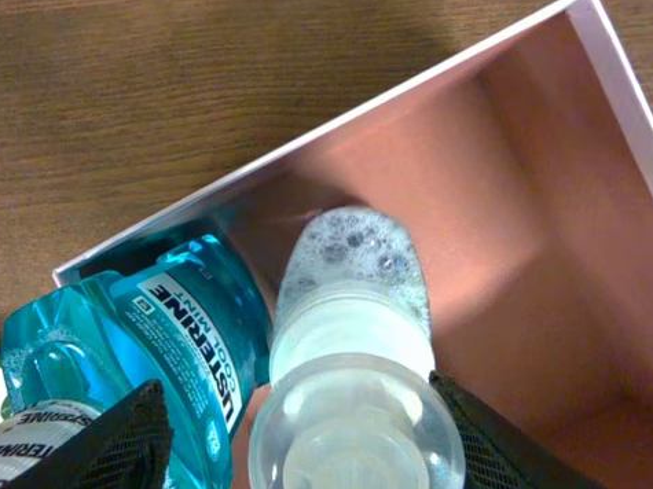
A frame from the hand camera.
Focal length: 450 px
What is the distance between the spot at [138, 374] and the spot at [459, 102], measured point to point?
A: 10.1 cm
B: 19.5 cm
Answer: B
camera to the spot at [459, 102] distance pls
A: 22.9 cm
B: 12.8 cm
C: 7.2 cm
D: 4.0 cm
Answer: A
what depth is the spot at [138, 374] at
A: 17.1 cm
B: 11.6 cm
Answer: B
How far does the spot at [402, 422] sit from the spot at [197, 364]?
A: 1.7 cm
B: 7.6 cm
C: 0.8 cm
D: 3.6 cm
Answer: B
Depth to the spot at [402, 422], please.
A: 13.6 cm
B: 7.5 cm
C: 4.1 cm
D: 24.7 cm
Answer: B
